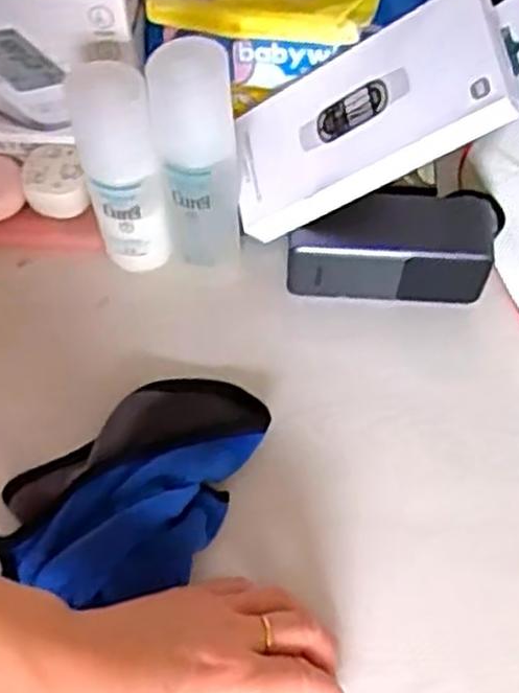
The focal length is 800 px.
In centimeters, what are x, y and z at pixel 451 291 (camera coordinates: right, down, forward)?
(12.8, -3.6, 53.2)

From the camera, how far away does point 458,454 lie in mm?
497

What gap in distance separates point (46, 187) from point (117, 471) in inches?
8.04

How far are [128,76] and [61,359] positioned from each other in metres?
0.184

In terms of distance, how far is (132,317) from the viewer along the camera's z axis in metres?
0.542

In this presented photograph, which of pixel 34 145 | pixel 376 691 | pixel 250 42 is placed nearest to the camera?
pixel 376 691

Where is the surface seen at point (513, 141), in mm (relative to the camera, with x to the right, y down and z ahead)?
(161, -128, 518)

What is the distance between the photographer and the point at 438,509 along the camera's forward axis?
47.7 cm

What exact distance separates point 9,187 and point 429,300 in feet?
0.956

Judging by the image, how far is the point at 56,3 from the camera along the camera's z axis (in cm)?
46.1

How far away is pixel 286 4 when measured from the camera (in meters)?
0.485

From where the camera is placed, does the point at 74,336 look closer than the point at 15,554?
No

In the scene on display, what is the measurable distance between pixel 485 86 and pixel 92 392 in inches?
11.48

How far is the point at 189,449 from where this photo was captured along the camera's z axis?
462 mm

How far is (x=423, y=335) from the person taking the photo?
1.765ft

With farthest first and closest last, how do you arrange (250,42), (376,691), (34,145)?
(34,145) > (250,42) > (376,691)

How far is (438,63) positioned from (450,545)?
0.892ft

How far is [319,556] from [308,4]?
0.322 meters

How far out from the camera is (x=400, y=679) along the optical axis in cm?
42.4

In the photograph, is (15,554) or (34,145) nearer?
(15,554)

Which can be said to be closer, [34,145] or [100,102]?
[100,102]

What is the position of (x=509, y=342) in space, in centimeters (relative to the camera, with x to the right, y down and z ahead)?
(16.7, -0.2, 53.4)

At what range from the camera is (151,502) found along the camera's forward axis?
430 millimetres
